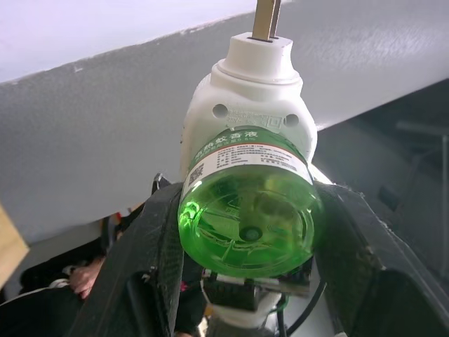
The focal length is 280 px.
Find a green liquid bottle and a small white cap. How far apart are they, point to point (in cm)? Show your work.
Green liquid bottle: pixel (248, 206), depth: about 7.7 cm
Small white cap: pixel (253, 60), depth: about 9.1 cm
Gap across the image: about 4.6 cm
Depth gap = 9.1 - 7.7 = 1.4 cm
Straight-line distance = sqrt(gap across the image^2 + depth gap^2) = sqrt(4.6^2 + 1.4^2) = 4.8 cm
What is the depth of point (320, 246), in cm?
8.3
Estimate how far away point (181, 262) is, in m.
0.084
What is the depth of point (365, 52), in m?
0.756
